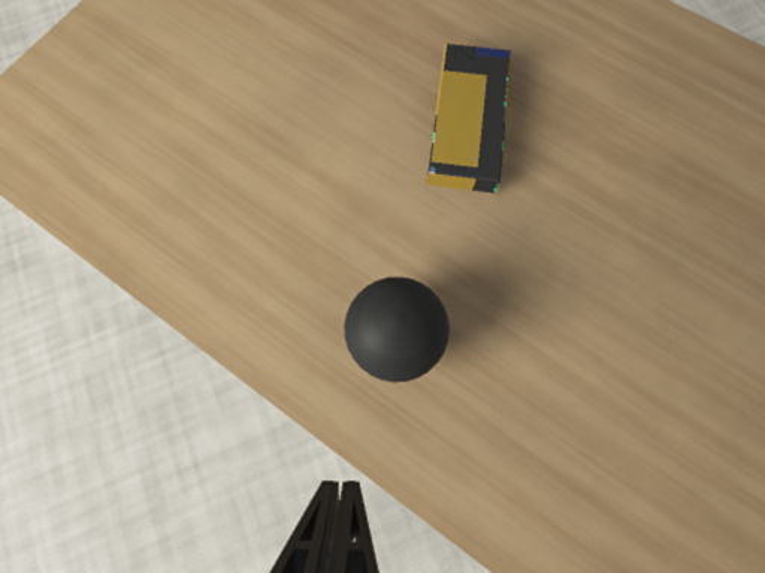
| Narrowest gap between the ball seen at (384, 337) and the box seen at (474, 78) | 5.7 cm |
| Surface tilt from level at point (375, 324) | 23° |
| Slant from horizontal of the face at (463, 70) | 0° |
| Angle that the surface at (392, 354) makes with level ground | 37° |
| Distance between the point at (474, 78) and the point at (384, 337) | 14.5 cm |
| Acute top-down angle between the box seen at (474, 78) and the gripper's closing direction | 82° |
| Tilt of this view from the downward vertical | 15° |
